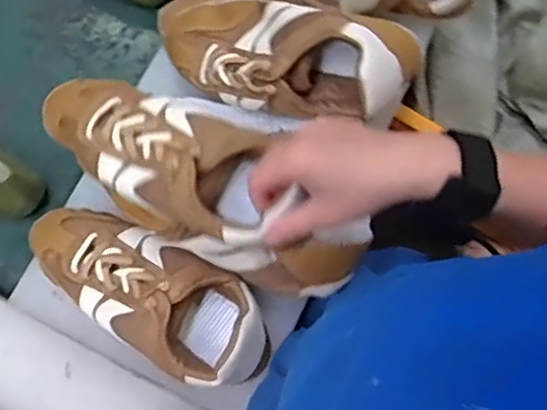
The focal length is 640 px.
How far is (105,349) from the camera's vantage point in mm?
570

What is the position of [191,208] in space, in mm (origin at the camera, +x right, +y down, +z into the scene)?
(-60, 2, 469)

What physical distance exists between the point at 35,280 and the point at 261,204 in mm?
256

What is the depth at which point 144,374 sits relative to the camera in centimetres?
56.6

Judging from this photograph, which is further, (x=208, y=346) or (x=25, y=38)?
(x=25, y=38)

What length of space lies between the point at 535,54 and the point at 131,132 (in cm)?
49.4

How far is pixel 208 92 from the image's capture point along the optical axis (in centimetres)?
58.1

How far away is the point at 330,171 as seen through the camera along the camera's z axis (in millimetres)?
427

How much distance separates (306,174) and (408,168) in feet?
0.216

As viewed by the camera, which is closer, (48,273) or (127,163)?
(127,163)

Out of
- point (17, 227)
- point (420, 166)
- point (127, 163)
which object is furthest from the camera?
point (17, 227)

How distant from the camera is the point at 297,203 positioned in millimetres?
443

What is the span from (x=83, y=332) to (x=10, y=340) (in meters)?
0.064

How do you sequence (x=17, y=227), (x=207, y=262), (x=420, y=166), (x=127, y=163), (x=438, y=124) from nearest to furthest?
1. (x=420, y=166)
2. (x=127, y=163)
3. (x=207, y=262)
4. (x=17, y=227)
5. (x=438, y=124)

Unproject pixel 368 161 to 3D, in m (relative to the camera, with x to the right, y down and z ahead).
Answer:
(0.062, -0.029, 0.421)

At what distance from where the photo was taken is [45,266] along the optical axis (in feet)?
1.812

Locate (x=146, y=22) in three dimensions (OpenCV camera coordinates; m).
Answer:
(-0.144, -0.208, 0.711)

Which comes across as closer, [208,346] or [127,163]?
[127,163]

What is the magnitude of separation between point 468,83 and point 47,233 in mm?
512

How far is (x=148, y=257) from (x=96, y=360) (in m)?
0.109

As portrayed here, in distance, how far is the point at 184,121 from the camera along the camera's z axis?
48.8cm

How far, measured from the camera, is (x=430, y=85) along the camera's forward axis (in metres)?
0.768

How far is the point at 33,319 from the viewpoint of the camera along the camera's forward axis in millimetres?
570
